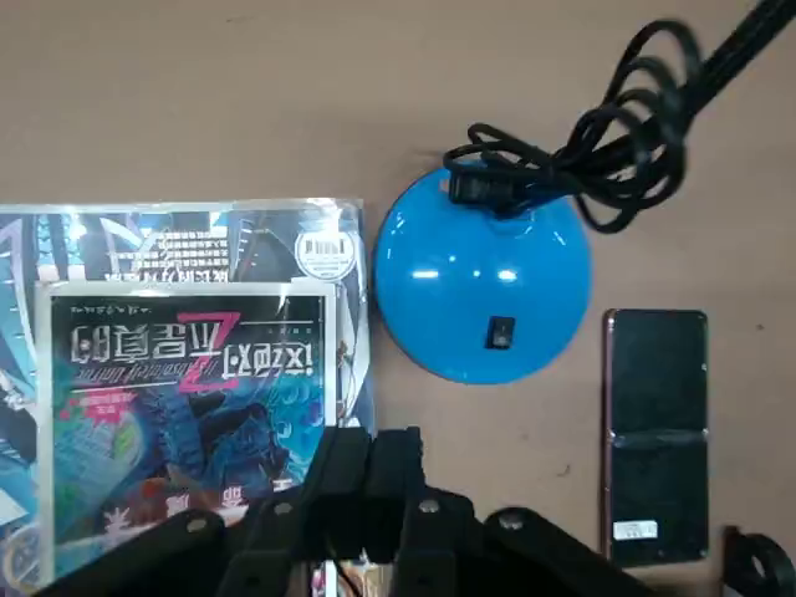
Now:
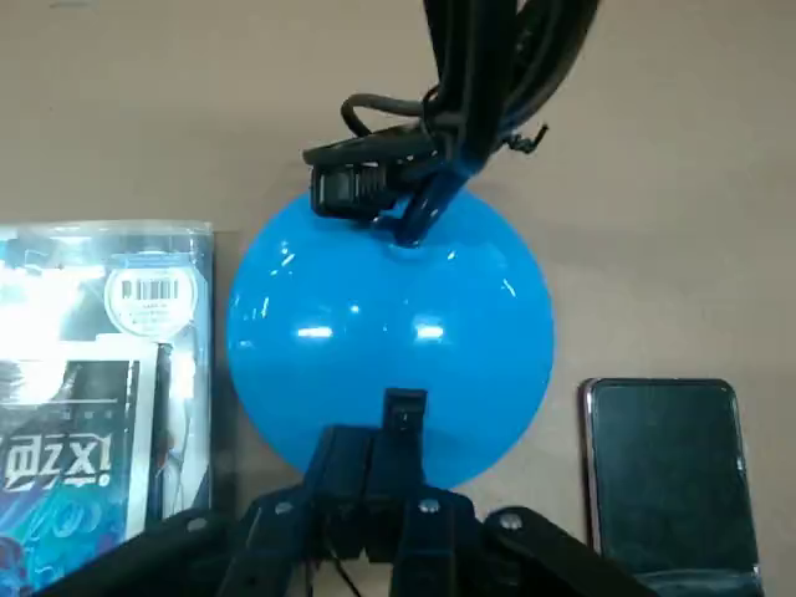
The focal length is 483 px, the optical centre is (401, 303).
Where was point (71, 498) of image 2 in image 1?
[290, 381]
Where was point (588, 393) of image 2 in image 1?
[611, 319]
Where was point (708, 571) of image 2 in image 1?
[675, 431]
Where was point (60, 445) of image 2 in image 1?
[281, 350]
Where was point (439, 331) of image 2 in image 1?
[515, 277]
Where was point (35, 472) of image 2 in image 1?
[269, 365]
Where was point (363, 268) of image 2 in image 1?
[467, 232]
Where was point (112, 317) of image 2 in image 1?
[300, 265]
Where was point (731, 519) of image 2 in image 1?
[694, 400]
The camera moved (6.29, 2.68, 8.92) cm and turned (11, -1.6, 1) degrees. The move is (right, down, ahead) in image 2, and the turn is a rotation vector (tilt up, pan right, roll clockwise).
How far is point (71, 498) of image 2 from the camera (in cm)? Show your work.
Same point in image 1: (290, 381)
Lens distortion: small
Corrected for the turn = (290, 381) rotated by (-11, 1.6, -1) degrees = (301, 482)
Parallax in x = 301 − 71 = 230 px
Pixels from centre = 301 − 401 = -100 px
Depth = (focal length × move right − pixels from centre × move ahead) / parallax = (483 × 6.29 − (-100) × 8.92) / 230 = (3038.07 − (-892)) / 230 = 3930.07 / 230 = 17.1 cm
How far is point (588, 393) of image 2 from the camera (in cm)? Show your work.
Same point in image 1: (611, 319)
Lens distortion: small
Corrected for the turn = (611, 319) rotated by (-11, 1.6, -1) degrees = (634, 410)
Parallax in x = 634 − 588 = 46 px
Pixels from centre = 634 − 401 = 233 px
Depth = (focal length × move right − pixels from centre × move ahead) / parallax = (483 × 6.29 − 233 × 8.92) / 46 = (3038.07 − 2078.36) / 46 = 959.71 / 46 = 20.9 cm
